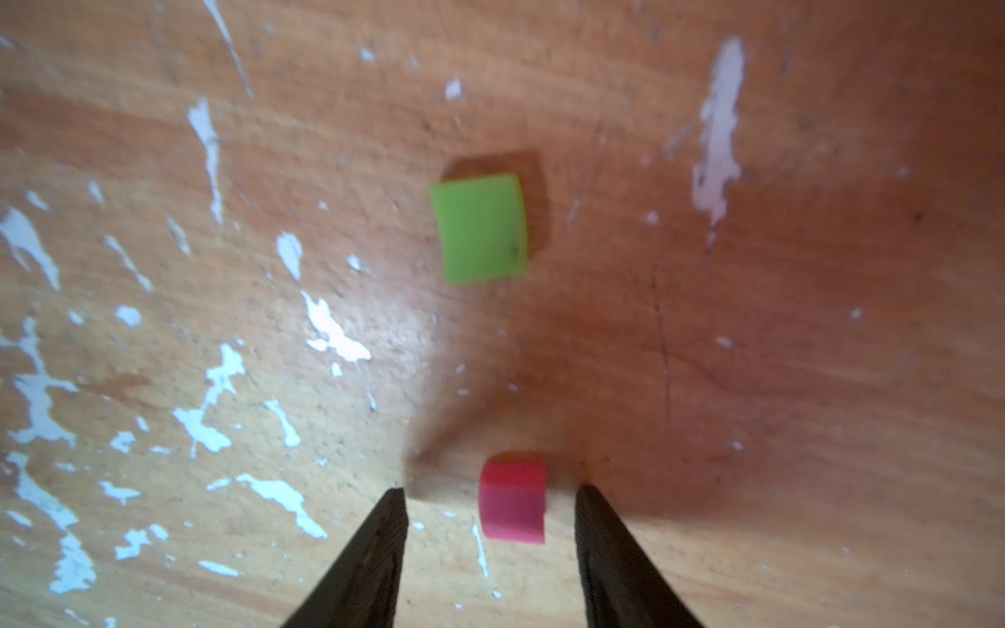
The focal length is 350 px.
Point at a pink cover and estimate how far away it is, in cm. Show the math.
Pixel: (512, 503)
Edge pixels: (478, 497), (545, 500)
Size in pixels = √((545 − 478)² + (500 − 497)²) = 67 px
Real size ≈ 1.7 cm
Depth = focal length × real size ÷ size in pixels = 350 × 1.7 ÷ 67 = 8.9 cm
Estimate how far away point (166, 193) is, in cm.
8.0
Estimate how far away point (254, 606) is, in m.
0.13
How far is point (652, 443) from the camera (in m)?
0.09
